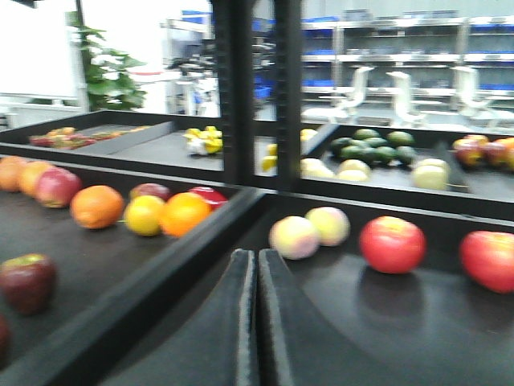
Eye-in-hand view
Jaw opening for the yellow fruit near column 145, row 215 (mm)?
69 mm

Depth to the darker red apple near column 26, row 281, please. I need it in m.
0.544 m

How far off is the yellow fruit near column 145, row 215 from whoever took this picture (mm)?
777 mm

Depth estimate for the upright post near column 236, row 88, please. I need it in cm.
86.4 cm

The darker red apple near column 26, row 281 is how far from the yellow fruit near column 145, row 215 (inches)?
10.3 in

